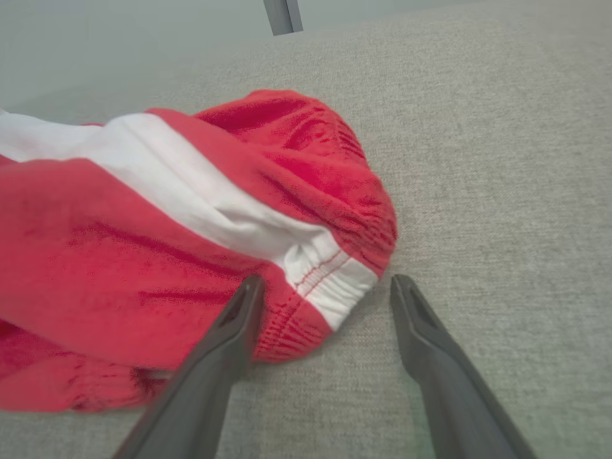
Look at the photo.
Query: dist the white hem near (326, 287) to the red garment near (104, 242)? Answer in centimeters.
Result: 7.0 centimeters
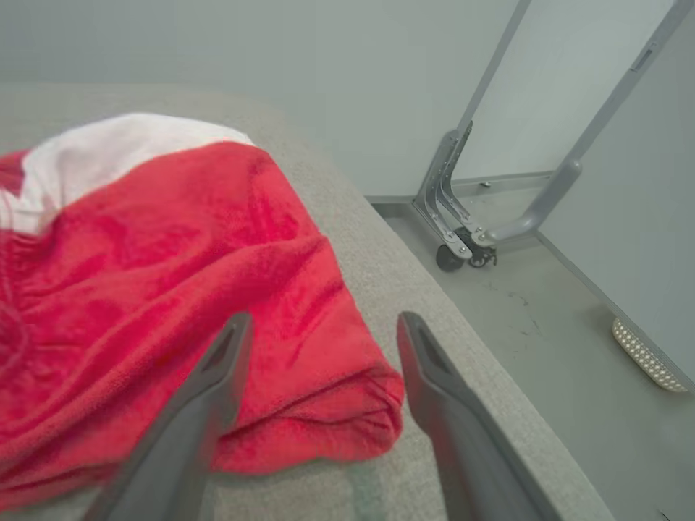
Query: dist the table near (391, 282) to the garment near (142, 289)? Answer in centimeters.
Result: 12.8 centimeters
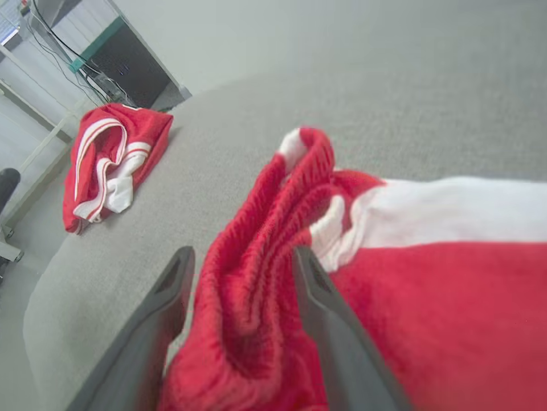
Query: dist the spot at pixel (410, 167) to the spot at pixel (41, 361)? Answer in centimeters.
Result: 38.3 centimeters
